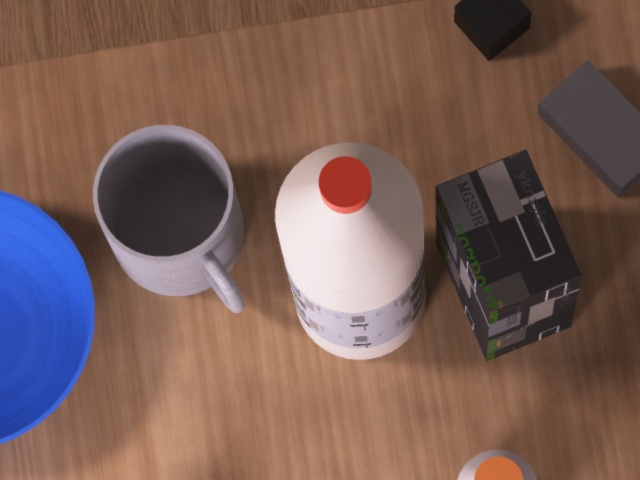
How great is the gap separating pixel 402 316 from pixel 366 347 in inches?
2.10

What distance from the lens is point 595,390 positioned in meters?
1.95

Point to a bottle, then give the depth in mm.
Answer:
[354,249], 1709 mm

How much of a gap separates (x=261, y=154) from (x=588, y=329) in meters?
0.25

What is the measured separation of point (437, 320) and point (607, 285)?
0.12m

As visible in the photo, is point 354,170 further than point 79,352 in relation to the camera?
No

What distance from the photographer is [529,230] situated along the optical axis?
1810mm

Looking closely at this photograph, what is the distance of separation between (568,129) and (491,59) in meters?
0.08

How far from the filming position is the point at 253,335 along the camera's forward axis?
77.43 inches

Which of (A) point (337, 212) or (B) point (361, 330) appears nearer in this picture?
(A) point (337, 212)

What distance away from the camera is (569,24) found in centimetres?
200.6

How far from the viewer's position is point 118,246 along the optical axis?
6.148ft

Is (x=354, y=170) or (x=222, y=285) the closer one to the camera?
(x=354, y=170)

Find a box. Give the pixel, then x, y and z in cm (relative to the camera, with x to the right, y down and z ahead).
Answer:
(506, 255), at (11.5, 1.0, 180.7)

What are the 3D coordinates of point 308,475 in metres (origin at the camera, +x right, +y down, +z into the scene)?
(-0.008, 0.156, 1.944)

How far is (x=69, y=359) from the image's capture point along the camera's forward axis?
1.94 m

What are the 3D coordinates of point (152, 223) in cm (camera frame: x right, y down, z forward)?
(-11.3, -1.1, 198.3)

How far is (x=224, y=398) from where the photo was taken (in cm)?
195.8

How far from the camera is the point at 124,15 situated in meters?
2.82
